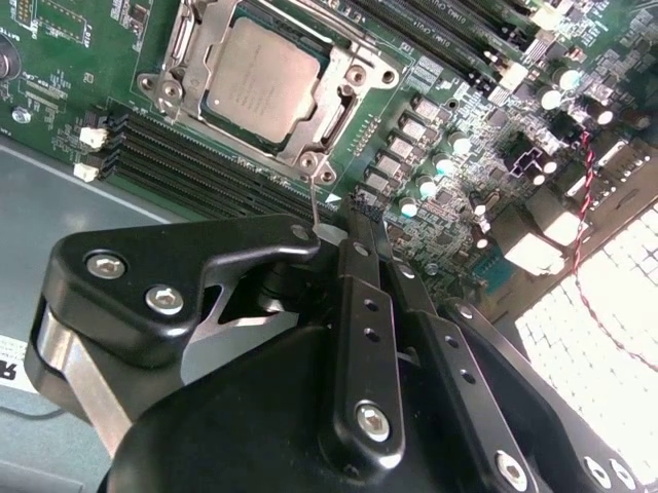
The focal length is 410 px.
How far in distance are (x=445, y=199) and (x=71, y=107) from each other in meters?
0.191

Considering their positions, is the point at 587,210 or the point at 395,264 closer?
the point at 395,264

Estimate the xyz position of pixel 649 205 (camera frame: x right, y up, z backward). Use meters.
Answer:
(0.135, 0.016, -0.168)

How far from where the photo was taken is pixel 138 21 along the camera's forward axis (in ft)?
0.561

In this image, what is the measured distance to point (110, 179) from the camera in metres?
0.215

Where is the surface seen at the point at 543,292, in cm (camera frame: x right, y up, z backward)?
(10.7, -2.4, -20.1)

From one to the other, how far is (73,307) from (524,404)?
0.095 metres

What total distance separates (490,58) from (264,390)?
16.0cm

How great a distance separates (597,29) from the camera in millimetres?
163

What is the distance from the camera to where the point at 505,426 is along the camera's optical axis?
73mm

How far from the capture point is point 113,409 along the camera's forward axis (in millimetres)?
63

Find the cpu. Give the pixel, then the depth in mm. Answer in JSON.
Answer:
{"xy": [262, 77], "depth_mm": 174}

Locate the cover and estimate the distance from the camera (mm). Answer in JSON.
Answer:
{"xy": [335, 108], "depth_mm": 181}

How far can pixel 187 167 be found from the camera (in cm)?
20.8

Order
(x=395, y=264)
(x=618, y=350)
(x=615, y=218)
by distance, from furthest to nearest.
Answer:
(x=615, y=218) → (x=618, y=350) → (x=395, y=264)

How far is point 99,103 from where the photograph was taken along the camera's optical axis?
193 millimetres

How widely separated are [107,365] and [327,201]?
16.1 centimetres

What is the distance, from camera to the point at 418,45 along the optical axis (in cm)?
16.9

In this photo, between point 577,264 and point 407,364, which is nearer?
point 407,364
